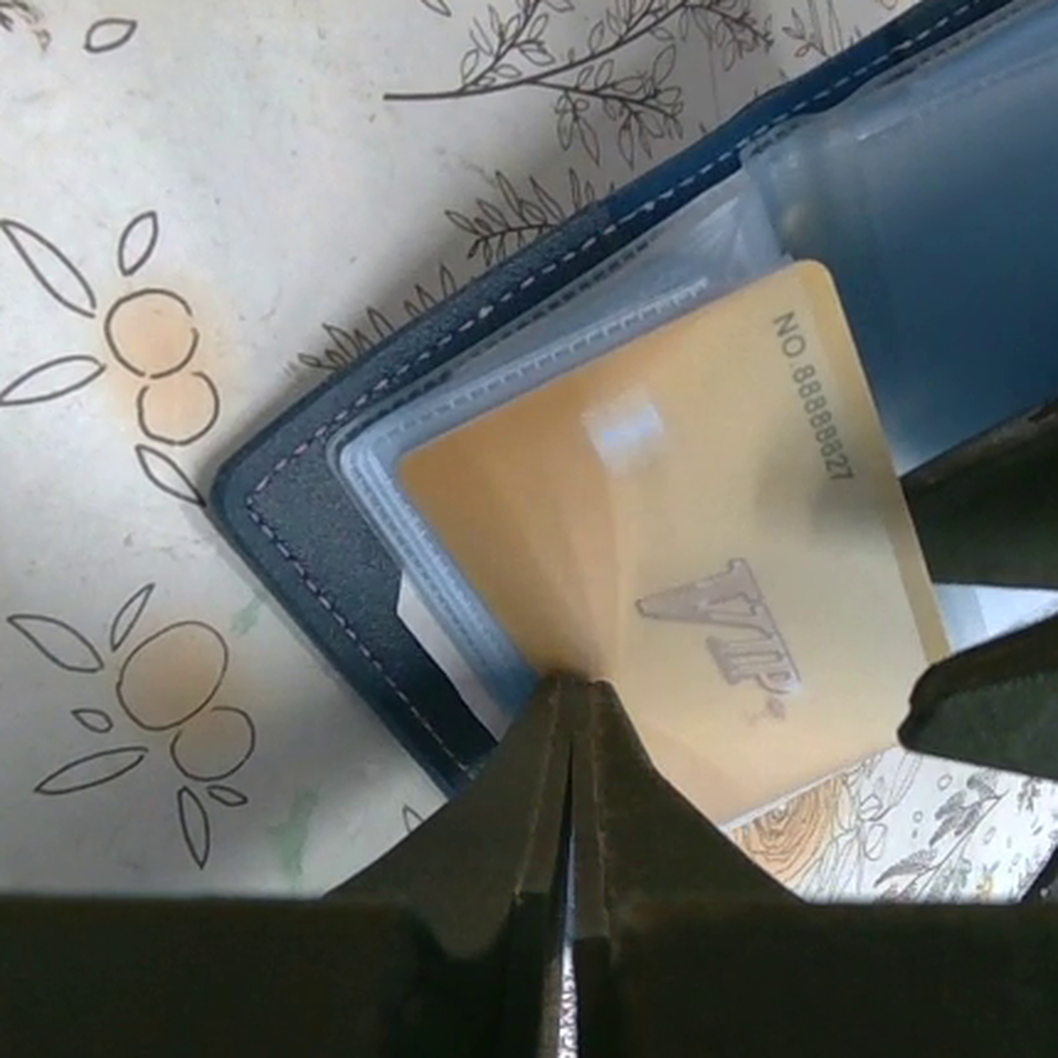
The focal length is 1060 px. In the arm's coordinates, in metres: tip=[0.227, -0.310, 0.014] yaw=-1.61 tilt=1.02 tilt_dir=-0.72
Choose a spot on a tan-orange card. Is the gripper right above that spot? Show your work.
Tan-orange card: at (659, 506)
Going straight down, the gripper lands at: (532, 682)
Offset right in the image ≈ -0.004 m
Offset up in the image ≈ 0.028 m
Image right, in the arm's axes = (cos(yaw), sin(yaw)) = (cos(-1.61), sin(-1.61)) = (-0.039, -0.999)
Image up, in the arm's axes = (-sin(yaw), cos(yaw)) = (0.999, -0.039)
Move = offset right × image right + offset up × image up = -0.004 × (-0.039, -0.999) + 0.028 × (0.999, -0.039) = (0.028, 0.003) m
New position = tip + move = (0.227, -0.310) + (0.028, 0.003) = (0.255, -0.307) m
Distance to move = √(0.028² + 0.003²) = 0.028 m
Lined up (within 0.02 m)? 0.028 ≥ 0.02, so no
